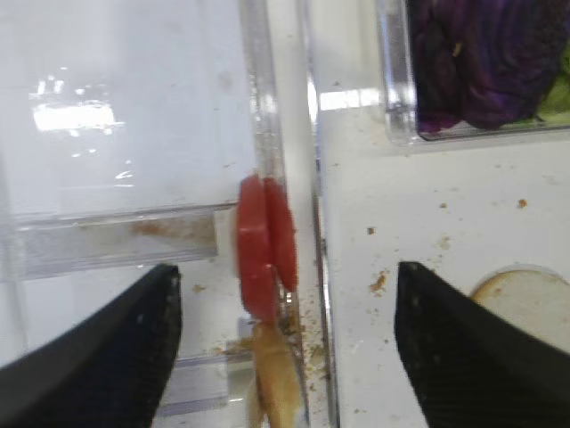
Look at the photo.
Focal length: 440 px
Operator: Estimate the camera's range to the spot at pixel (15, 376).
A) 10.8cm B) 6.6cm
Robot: B
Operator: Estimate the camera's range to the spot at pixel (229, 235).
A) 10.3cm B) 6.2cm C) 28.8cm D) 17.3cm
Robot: C
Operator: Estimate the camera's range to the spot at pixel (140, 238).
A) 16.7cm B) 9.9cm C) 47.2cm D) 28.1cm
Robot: D
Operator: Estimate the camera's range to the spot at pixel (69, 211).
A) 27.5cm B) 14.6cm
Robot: A
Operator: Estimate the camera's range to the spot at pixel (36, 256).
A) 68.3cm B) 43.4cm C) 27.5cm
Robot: C
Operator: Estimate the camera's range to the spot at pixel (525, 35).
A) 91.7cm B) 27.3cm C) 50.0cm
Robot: B
